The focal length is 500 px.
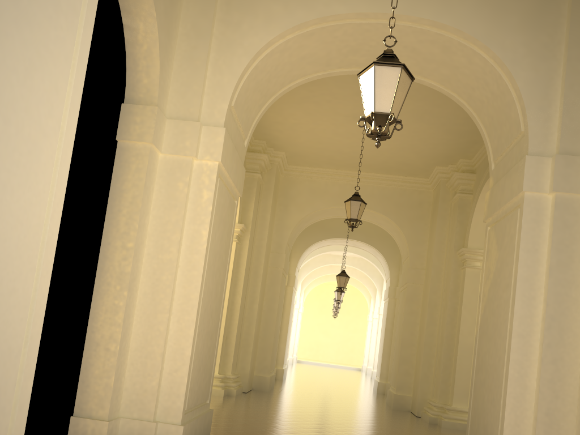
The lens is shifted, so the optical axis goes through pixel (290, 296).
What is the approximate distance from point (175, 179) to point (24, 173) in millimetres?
3576

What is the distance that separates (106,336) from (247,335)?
7.92m

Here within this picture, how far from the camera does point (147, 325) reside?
19.0 ft

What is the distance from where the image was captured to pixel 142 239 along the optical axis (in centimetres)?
577

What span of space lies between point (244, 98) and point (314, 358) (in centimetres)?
3496

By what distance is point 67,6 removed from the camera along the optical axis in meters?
2.63

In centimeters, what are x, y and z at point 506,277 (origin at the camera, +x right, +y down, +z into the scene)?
(260, -23, 596)

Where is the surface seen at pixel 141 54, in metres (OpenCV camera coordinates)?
(-1.68, -2.75, 5.64)

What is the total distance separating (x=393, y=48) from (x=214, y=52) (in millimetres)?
2426

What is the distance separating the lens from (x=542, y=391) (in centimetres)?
537

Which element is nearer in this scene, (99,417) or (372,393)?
(99,417)

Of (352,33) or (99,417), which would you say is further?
(352,33)

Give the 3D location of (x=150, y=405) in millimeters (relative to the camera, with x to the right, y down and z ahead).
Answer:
(-1602, 1253, 5691)

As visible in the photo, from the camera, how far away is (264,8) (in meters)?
6.15

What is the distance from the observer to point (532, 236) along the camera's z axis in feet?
18.5

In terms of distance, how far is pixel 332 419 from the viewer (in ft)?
34.2

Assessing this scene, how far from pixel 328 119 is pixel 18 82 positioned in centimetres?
964

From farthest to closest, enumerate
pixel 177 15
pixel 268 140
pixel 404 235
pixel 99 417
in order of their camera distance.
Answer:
1. pixel 404 235
2. pixel 268 140
3. pixel 177 15
4. pixel 99 417

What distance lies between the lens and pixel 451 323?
12.2 meters

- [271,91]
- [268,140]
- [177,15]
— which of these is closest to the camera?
[177,15]

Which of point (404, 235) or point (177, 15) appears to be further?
point (404, 235)

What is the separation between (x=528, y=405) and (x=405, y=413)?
26.0ft

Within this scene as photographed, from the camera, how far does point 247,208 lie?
12869 millimetres
